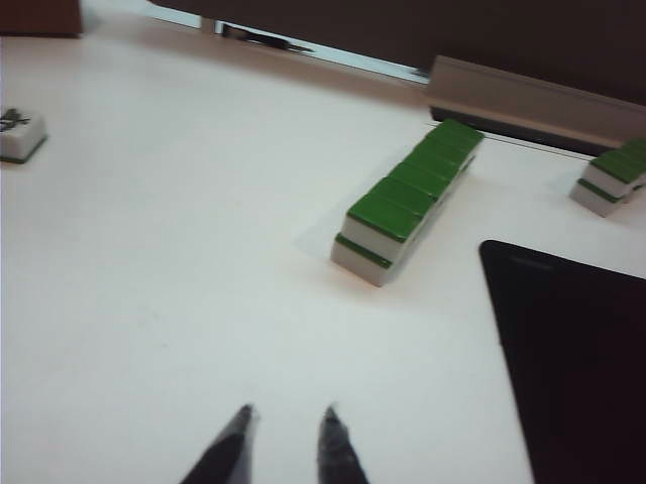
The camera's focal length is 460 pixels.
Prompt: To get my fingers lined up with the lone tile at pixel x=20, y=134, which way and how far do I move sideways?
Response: 21.1cm to the left

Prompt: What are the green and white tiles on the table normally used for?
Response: Playing mahjong

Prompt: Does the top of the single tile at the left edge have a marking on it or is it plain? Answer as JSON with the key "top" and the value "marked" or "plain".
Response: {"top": "marked"}

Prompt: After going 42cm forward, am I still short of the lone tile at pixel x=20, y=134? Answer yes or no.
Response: no

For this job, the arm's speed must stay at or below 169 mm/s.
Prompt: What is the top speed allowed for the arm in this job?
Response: The arm may move at up to 169 mm/s.

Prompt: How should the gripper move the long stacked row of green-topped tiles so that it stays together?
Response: Slowly, with gentle, even pressure

